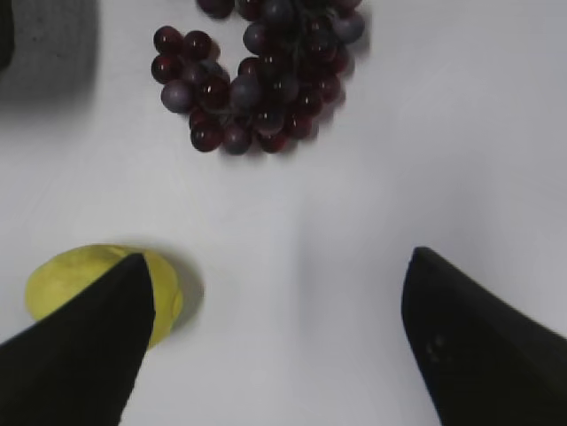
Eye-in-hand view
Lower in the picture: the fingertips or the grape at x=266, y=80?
The fingertips

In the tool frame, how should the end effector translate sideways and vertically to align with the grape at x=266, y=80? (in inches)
left: 0.2 and up: 1.2

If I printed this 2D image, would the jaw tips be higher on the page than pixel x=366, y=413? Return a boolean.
True

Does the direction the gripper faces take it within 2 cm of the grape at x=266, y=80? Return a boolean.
False

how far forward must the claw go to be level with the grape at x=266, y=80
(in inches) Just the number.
6.0

